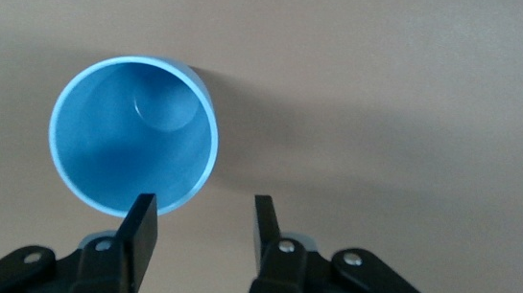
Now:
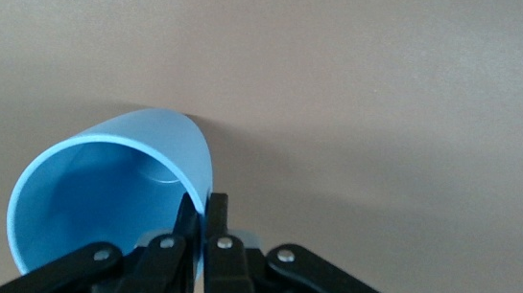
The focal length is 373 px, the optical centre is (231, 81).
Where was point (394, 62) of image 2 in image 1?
[391, 28]
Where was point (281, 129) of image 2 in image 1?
[282, 91]
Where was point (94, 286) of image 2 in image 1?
on the gripper
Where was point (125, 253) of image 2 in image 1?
moved
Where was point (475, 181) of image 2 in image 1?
[463, 141]
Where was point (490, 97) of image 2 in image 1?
[481, 62]
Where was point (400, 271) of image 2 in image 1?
[390, 222]
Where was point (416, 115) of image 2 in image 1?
[410, 78]
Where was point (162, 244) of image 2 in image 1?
on the gripper
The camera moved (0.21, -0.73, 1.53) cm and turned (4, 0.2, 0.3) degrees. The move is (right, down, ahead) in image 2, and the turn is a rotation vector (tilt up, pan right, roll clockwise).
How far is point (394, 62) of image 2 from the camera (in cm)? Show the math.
Same point in image 1: (391, 28)
Lens distortion: small
Corrected for the turn = (391, 28) rotated by (-4, -0.2, -0.3) degrees = (388, 54)
Shift in y = 54 - 62 = -8 px, too small to triangulate
Depth by eye ~ 25.4 cm
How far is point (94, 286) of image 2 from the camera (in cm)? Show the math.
Same point in image 1: it moves with the camera, so can't triangulate
Depth by eye ~ 10.2 cm
